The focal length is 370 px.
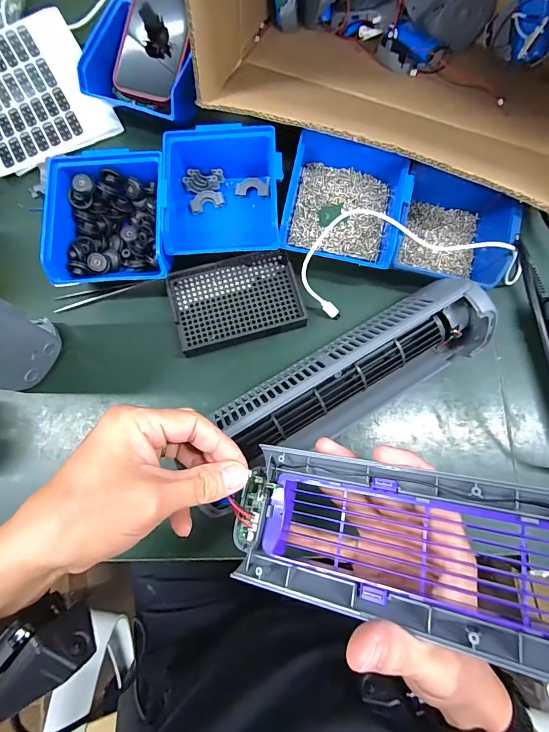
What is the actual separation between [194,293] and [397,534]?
0.976 ft

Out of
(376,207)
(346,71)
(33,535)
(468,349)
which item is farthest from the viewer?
(346,71)

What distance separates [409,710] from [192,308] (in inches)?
15.02

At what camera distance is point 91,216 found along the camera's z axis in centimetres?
40.5

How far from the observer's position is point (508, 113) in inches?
16.53

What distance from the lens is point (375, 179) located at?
40.9cm

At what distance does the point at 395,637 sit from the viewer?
0.579 ft

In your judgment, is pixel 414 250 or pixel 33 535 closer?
pixel 33 535

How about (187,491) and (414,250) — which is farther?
(414,250)

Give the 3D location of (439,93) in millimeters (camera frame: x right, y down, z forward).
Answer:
(195, -322, 432)

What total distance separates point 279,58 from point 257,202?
0.182 m

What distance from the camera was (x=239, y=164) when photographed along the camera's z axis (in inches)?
16.79

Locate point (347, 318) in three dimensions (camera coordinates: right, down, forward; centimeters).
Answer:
(8.0, -5.2, 39.9)

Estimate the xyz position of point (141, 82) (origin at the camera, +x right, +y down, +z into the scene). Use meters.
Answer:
(-0.158, -0.335, 0.433)

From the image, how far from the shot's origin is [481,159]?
40.1 centimetres

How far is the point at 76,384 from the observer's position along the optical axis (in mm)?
407

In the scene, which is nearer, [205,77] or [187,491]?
[187,491]

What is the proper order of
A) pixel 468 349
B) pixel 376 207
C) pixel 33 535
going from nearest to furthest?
pixel 33 535
pixel 468 349
pixel 376 207

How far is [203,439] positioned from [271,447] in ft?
0.164

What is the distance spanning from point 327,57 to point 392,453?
49.2 cm

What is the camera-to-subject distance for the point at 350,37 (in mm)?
459

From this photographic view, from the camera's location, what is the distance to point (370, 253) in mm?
398

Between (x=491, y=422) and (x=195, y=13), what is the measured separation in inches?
18.63
